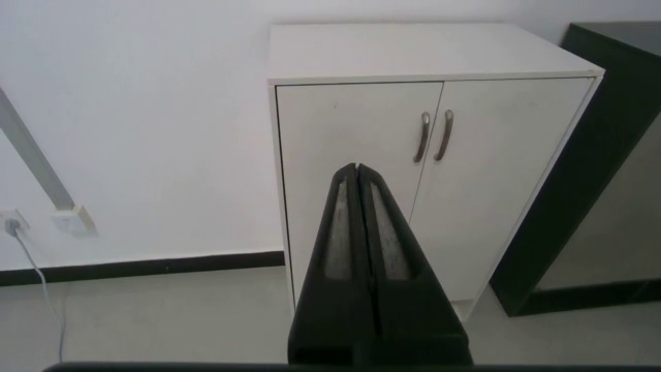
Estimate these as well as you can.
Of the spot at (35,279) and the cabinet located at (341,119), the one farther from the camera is the spot at (35,279).
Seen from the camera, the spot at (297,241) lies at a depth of 0.547 m.
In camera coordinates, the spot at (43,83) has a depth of 0.578 m.
